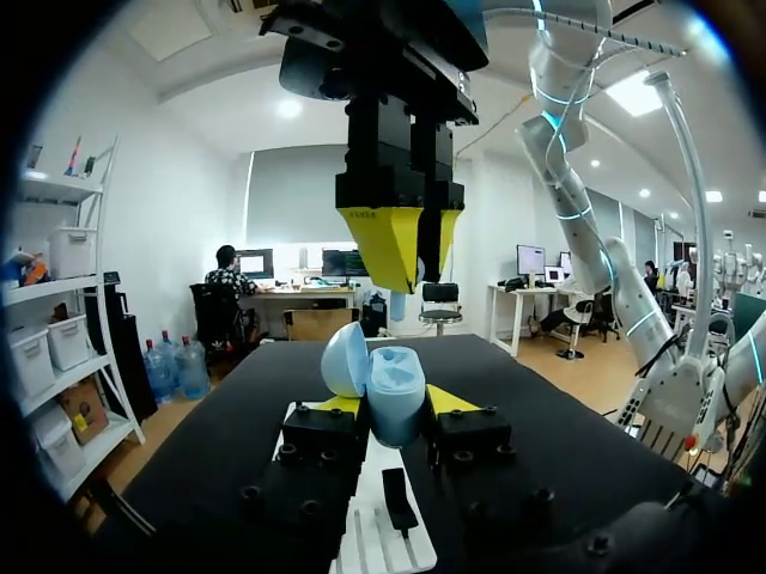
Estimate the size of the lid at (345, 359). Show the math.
Actual size: about 3.1 cm
Edges: (345, 325), (345, 396)
Size in the image = 396 - 325 = 71 px
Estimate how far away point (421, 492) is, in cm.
20.2
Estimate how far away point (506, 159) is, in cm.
282.6
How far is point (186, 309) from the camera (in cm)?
184.9
